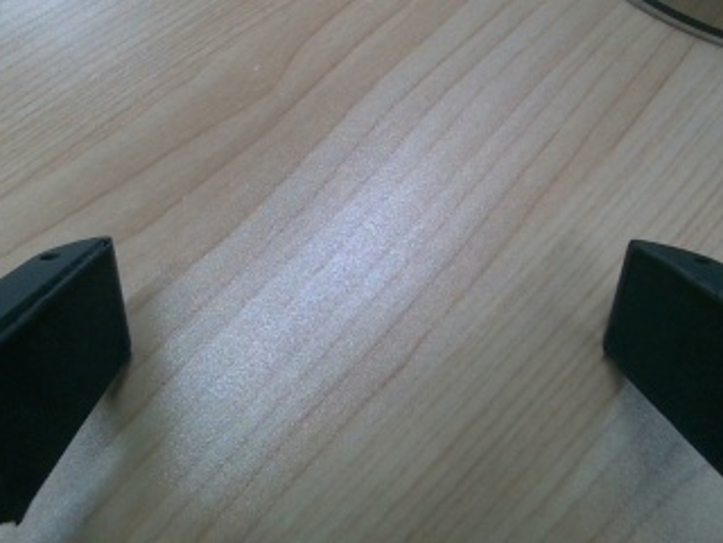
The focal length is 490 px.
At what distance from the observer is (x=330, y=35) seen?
0.127 metres

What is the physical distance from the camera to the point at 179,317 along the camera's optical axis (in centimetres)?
9.7

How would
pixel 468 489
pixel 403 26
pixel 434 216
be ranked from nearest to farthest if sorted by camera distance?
pixel 468 489 → pixel 434 216 → pixel 403 26

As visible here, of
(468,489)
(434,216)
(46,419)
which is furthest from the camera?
(434,216)

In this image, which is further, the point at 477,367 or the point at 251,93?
the point at 251,93

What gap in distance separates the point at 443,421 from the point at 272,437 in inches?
1.27

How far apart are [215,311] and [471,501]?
0.196 feet

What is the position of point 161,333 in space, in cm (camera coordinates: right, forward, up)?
(-4.0, 9.5, -1.2)

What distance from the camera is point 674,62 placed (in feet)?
0.425

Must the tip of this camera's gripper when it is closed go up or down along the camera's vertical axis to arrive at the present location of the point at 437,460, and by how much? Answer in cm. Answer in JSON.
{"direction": "down", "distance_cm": 2.8}

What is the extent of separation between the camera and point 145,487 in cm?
8.5

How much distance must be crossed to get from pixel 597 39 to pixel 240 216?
10.4 cm

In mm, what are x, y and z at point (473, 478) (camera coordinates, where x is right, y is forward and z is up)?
(20, 89, -37)

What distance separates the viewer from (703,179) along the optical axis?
11.6 centimetres

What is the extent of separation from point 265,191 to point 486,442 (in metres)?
0.069

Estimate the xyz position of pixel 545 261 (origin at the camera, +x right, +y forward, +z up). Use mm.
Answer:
(39, 106, 2)

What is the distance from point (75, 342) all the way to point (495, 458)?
0.074m

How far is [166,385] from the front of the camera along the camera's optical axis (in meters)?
0.092

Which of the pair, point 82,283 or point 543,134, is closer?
point 82,283

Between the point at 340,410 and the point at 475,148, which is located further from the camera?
the point at 475,148

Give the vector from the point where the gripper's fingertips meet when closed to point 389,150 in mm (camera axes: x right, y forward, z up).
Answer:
(2, 1, 35)

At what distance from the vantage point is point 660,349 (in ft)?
0.254

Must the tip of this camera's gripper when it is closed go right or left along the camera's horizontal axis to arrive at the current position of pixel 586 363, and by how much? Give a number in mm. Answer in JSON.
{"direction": "right", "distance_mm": 39}

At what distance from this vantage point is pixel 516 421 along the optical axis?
0.094 m

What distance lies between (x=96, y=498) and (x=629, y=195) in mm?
126

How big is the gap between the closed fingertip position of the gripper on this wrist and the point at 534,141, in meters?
0.052

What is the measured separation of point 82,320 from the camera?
0.071 m
